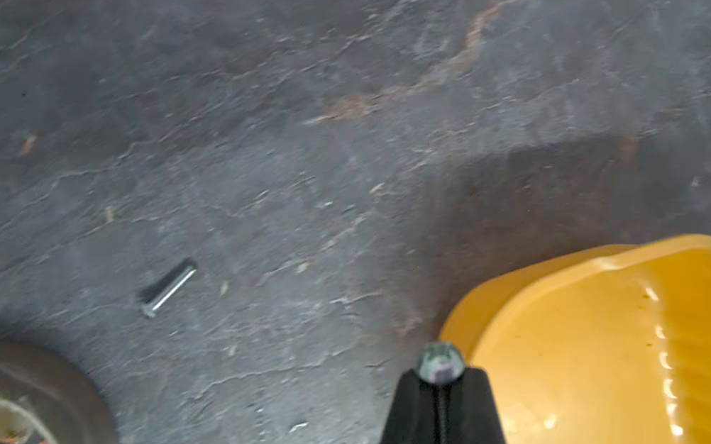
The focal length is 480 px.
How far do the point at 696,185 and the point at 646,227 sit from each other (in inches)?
1.86

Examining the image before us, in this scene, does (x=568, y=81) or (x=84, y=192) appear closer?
(x=84, y=192)

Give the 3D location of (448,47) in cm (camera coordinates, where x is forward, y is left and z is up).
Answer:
(23.6, -4.9, 8.6)

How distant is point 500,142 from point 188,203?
0.153 metres

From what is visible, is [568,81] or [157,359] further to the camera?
[568,81]

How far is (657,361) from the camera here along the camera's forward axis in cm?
26.4

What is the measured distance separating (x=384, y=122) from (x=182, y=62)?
0.308 feet

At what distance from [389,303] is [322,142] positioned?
79mm

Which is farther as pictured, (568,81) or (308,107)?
(568,81)

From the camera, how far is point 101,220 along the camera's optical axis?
0.217m

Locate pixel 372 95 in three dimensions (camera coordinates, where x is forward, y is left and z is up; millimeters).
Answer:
(231, -10, 59)

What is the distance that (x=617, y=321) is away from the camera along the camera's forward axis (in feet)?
0.847

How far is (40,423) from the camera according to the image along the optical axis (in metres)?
0.200

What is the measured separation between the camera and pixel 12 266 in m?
0.214

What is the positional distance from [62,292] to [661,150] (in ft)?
1.017

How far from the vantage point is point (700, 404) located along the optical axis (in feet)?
0.831

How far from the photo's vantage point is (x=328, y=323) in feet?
0.771

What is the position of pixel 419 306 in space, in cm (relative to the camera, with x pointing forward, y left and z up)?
(24.2, -3.4, -3.7)

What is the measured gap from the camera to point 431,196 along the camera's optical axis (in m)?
0.240

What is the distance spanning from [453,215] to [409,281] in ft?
0.124

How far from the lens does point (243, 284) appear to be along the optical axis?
22.8 centimetres
